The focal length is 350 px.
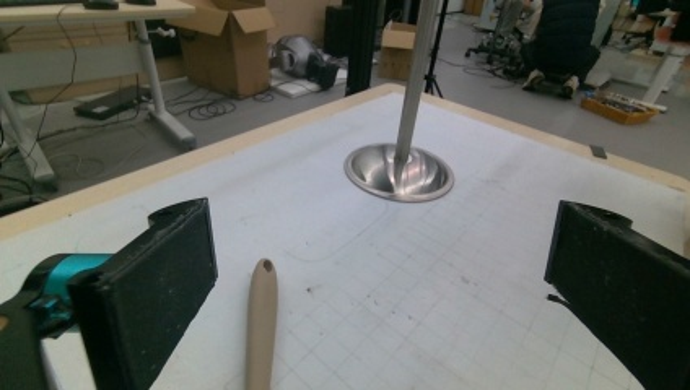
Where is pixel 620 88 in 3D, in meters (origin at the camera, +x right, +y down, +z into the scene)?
(2.494, -0.963, 3.166)

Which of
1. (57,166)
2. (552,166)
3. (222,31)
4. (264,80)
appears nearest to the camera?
(552,166)

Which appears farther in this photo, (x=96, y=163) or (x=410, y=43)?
(x=410, y=43)

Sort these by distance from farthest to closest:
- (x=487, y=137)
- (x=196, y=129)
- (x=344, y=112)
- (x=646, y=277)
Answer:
(x=196, y=129), (x=344, y=112), (x=487, y=137), (x=646, y=277)

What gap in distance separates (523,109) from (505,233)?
252.6cm

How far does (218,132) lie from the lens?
6.180 feet

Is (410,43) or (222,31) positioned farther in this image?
(410,43)

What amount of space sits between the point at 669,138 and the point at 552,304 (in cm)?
283.0

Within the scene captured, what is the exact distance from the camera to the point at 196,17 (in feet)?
6.601

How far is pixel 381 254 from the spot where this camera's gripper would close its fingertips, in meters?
0.246

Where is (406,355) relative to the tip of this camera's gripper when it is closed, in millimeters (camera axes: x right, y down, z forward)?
(37, 114, 153)

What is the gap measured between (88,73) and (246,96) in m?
0.873

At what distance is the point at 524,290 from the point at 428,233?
0.106m

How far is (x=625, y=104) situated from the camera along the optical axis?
257.4 centimetres

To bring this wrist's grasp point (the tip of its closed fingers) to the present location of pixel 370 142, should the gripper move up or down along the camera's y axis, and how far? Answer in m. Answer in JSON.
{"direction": "up", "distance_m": 0.089}

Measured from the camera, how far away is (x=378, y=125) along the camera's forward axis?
599 mm

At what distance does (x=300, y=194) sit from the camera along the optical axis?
0.424m

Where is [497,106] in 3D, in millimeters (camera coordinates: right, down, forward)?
(1106, -645, 2560)

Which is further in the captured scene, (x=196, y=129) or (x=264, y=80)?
(x=264, y=80)

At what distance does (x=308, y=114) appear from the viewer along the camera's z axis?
0.663 m

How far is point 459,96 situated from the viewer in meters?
2.673

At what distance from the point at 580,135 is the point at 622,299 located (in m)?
2.652

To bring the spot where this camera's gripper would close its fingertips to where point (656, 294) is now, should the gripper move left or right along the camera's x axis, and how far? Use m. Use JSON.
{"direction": "right", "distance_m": 0.047}

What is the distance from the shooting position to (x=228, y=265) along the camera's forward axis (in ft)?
1.067

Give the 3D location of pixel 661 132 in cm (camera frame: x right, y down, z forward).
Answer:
(215.5, -42.6, 238.6)

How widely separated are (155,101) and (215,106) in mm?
388

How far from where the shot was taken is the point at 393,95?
0.732m
